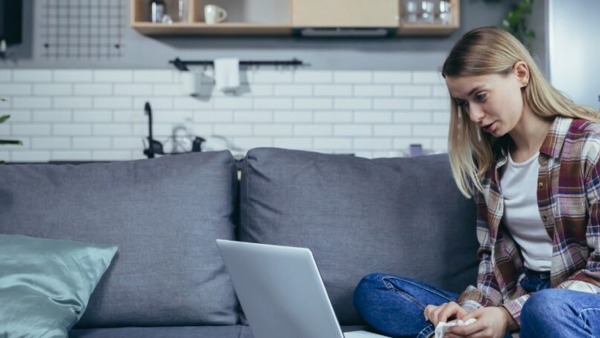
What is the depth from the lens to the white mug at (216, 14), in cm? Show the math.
Opposite edges: (203, 14), (227, 14)
Physical span across the view ≈ 14.6 cm
Apparent span = 227 − 203 = 24 px
Focal length ≈ 700 px
Depth = focal length × physical span ÷ apparent span = 700 × 14.6 ÷ 24 = 425.8 cm
